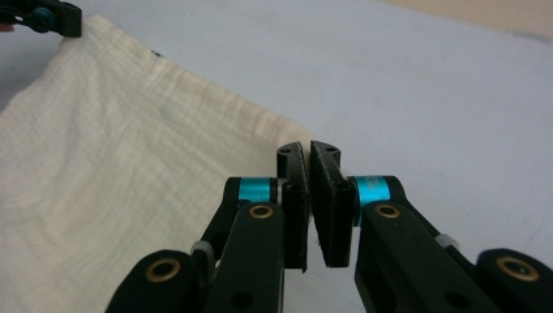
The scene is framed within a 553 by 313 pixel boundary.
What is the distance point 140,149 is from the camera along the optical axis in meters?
0.203

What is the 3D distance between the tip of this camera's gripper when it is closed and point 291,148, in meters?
0.012

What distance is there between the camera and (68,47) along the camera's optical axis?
0.270 m

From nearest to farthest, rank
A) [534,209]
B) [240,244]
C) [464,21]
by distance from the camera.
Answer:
1. [240,244]
2. [534,209]
3. [464,21]

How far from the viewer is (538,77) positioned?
17.0 cm

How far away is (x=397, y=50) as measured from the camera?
0.677 ft

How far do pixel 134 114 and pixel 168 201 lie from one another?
0.091 metres

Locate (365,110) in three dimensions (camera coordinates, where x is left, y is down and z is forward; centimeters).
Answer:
(-5.8, -3.0, 18.3)

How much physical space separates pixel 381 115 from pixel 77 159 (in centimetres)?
22.0

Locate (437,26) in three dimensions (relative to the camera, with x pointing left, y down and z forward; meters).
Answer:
(-0.121, -0.097, 0.211)

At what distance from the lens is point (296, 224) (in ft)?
0.264

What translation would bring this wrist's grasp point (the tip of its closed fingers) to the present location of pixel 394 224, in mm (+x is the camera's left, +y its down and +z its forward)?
(-18, 9, -47)

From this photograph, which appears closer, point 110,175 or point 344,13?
point 110,175

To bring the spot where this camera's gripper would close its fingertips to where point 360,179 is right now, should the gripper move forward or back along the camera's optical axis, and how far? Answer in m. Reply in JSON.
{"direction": "back", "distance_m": 0.028}

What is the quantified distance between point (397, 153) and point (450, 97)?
0.054 metres

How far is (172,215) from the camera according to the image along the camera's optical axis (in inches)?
6.68

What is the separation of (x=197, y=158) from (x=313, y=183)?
0.108m

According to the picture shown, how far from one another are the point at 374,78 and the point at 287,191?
0.484 ft

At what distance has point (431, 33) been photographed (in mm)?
209

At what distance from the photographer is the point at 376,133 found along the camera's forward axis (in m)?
0.172

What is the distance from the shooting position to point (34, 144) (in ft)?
0.767

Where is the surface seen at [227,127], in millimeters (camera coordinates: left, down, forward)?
(34, -20, 196)

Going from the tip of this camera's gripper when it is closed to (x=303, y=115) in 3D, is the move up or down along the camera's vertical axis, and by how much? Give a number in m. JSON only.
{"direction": "up", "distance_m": 0.034}

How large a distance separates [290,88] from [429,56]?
0.326 feet

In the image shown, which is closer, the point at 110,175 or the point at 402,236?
the point at 402,236

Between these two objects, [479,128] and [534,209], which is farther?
[479,128]

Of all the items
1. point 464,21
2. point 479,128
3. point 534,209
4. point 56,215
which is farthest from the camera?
point 464,21
